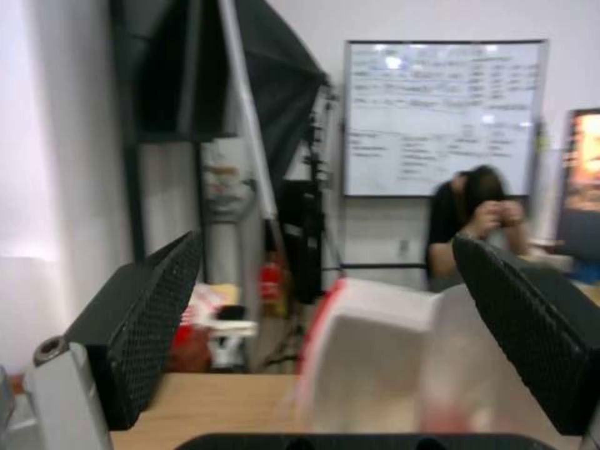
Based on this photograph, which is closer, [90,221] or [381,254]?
[90,221]

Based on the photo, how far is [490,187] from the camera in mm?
1450

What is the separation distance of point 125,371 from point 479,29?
292.6 cm

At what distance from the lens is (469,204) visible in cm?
152.2

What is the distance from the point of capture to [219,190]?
1861 millimetres

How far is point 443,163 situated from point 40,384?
8.906 ft

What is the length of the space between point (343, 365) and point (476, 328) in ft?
0.522

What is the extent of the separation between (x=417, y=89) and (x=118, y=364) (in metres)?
2.625

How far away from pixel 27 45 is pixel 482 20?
2764 mm

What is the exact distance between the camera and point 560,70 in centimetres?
233.4

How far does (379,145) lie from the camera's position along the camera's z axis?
7.978ft

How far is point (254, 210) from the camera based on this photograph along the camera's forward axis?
89.39 inches

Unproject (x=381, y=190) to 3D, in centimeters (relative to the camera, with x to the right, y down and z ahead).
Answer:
(67.3, -22.7, 249.0)

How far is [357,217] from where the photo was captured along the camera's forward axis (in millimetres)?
2734

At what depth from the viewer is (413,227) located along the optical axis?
2.765 meters

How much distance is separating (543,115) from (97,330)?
3.141 meters

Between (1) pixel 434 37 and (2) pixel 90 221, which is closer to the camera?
(2) pixel 90 221

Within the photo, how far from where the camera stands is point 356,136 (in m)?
2.426

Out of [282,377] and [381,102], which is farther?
[381,102]

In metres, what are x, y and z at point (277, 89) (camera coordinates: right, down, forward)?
(-0.086, -0.401, 1.165)

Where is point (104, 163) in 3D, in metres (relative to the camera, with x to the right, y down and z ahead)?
(-0.517, -0.128, 0.800)
